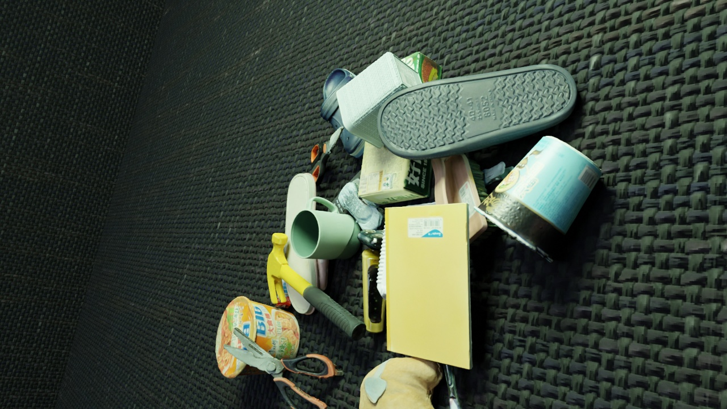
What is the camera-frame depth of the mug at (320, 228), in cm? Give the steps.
Edges: (290, 230), (361, 230)
Real span across the line of sight ~ 12.5 cm
Span in pixels = 361 - 290 = 71 px
Focal length ~ 520 px
Depth = focal length * real span / span in pixels = 520 * 12.5 / 71 = 91.5 cm
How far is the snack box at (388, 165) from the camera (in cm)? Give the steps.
Edges: (407, 55), (395, 203)
Real span across the line of sight ~ 25.0 cm
Span in pixels = sqrt((407 - 395)**2 + (203 - 55)**2) = 148 px
Depth = focal length * real span / span in pixels = 520 * 25.0 / 148 = 87.8 cm
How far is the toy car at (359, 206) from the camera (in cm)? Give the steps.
Edges: (344, 185), (378, 229)
Real span across the line of sight ~ 9.7 cm
Span in pixels = sqrt((378 - 344)**2 + (229 - 185)**2) = 56 px
Depth = focal length * real span / span in pixels = 520 * 9.7 / 56 = 90.1 cm
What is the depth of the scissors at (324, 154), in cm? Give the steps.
Edges: (342, 126), (317, 184)
Real span across the line of sight ~ 12.1 cm
Span in pixels = sqrt((342 - 317)**2 + (184 - 126)**2) = 63 px
Depth = focal length * real span / span in pixels = 520 * 12.1 / 63 = 99.9 cm
